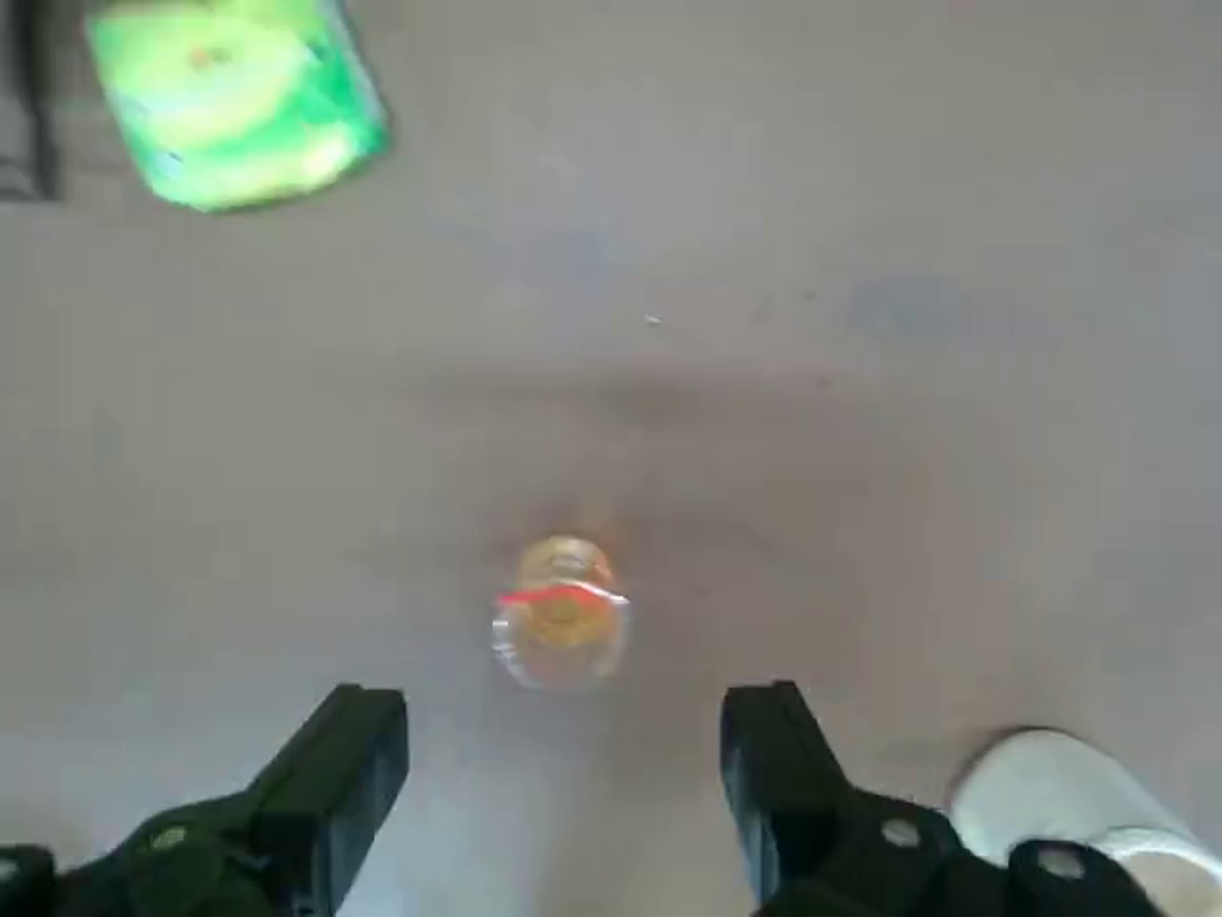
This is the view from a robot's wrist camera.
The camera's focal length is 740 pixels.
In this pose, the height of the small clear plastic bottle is 91 millimetres.
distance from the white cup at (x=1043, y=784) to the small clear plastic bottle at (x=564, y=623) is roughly 363 millimetres
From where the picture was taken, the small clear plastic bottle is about 522 millimetres away.
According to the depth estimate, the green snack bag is 411 millimetres from the camera.
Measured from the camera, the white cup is 526 millimetres away.
